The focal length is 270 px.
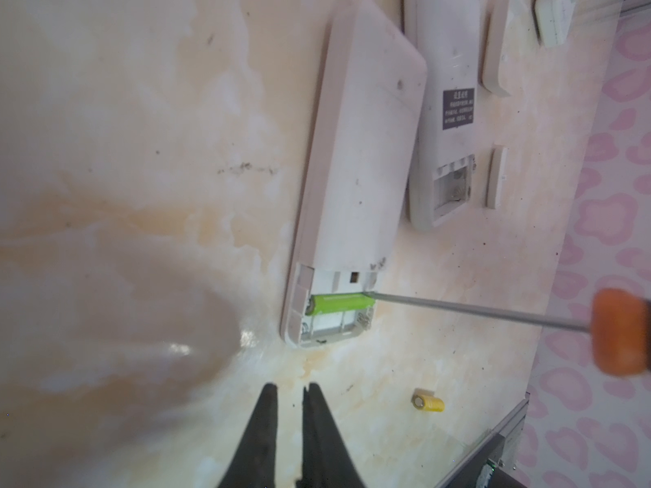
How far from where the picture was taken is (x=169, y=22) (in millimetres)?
70

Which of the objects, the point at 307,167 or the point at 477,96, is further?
the point at 477,96

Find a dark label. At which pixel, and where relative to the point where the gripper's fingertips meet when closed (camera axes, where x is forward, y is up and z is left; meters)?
(457, 109), offset (0.064, 0.118, -0.083)

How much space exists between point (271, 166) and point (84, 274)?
0.066 m

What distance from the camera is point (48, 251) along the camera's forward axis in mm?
59

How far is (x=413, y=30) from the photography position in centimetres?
12.9

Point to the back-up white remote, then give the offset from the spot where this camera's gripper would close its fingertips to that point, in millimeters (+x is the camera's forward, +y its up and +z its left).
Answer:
(439, 55), offset (44, 134, -66)

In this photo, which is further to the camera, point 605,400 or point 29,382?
point 605,400

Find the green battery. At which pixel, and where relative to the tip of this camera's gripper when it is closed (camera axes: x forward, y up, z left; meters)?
(341, 303), offset (0.029, 0.026, -0.020)

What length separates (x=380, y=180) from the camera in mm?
120

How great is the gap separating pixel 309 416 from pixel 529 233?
414 millimetres

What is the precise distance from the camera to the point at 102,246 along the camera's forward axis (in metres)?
0.067

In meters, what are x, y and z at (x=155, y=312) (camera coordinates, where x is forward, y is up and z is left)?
(0.079, -0.020, 0.053)

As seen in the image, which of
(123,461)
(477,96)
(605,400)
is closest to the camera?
(123,461)

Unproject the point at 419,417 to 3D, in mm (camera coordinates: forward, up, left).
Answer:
(241, -135, -76)

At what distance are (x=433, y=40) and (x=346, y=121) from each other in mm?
67

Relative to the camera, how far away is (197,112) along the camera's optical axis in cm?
7.9

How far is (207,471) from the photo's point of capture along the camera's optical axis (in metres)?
0.102

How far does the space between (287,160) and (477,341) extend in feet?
0.976

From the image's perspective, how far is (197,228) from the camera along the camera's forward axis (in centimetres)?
8.4
